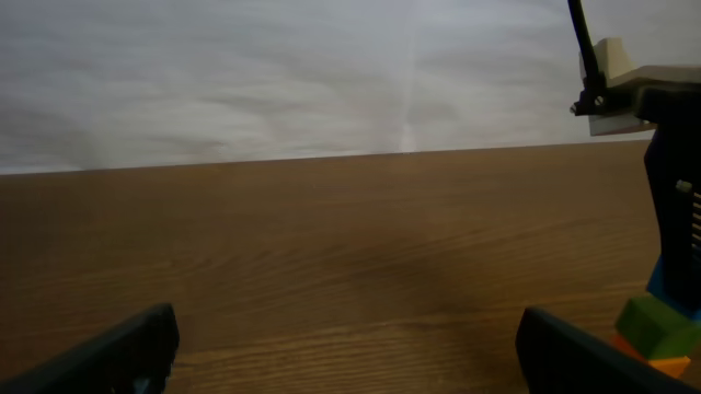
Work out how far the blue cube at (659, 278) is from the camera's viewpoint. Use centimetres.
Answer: around 21.0 centimetres
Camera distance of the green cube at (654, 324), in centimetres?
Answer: around 21.4 centimetres
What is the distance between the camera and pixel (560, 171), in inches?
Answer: around 24.9 inches
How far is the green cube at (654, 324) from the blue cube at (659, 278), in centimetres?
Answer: around 2.9 centimetres
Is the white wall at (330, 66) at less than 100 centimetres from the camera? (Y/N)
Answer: Y
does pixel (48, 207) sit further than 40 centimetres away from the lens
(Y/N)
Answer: Y
